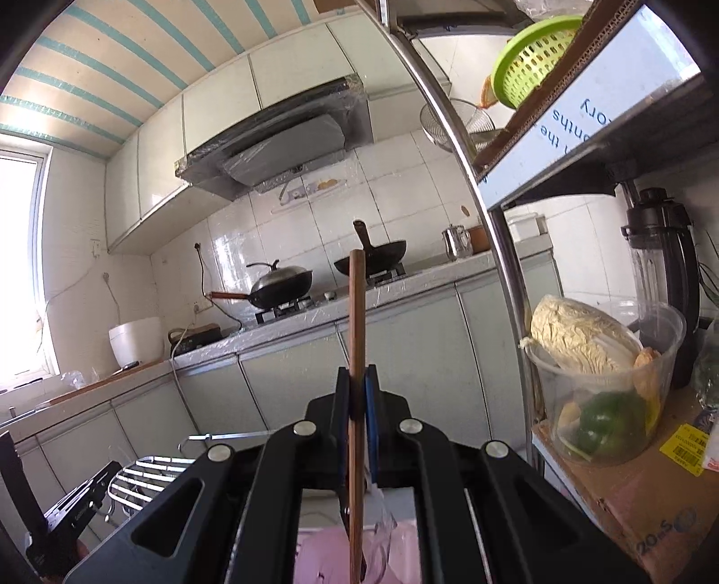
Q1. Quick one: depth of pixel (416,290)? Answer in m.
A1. 0.807 m.

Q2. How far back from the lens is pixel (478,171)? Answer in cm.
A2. 33.7 cm.

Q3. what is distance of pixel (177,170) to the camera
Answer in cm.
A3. 92.6 cm.

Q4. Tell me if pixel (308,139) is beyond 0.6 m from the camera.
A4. Yes.

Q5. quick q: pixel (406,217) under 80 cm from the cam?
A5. No.

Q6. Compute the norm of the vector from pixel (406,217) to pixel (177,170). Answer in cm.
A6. 112.0 cm.

